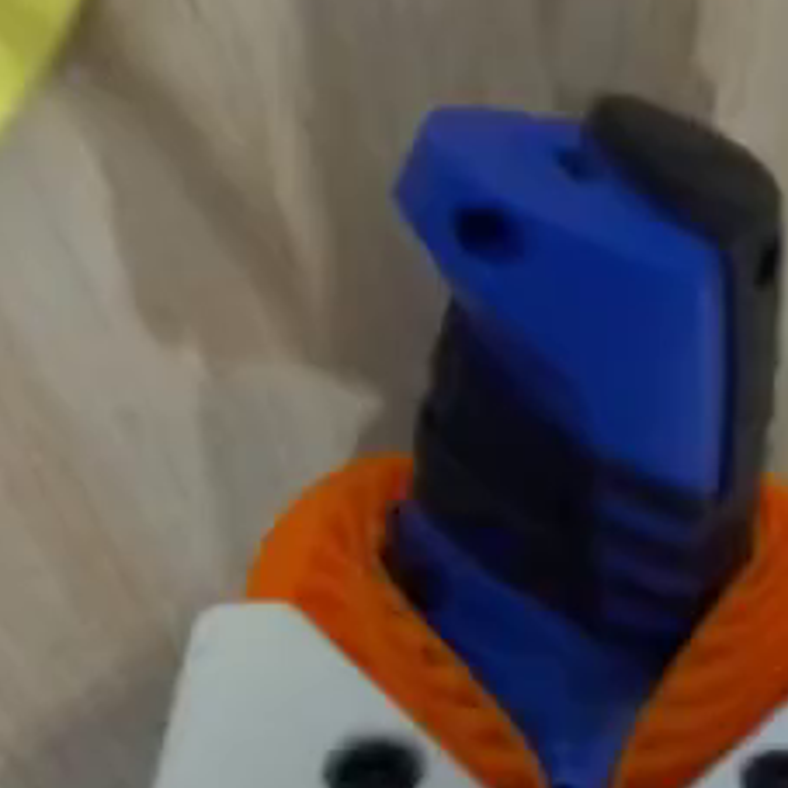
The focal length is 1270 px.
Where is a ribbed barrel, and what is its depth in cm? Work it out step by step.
Position in the image: (577, 286)
Edge pixels: (405, 497), (759, 508)
Size in the image = √((759 - 405)² + (508 - 497)²) = 354 px
Actual size ≈ 4.7 cm
Distance = focal length × actual size / size in the image = 1270 × 4.7 / 354 = 16.9 cm
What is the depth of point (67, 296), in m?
0.200
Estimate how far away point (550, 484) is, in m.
0.163
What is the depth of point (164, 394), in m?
0.213
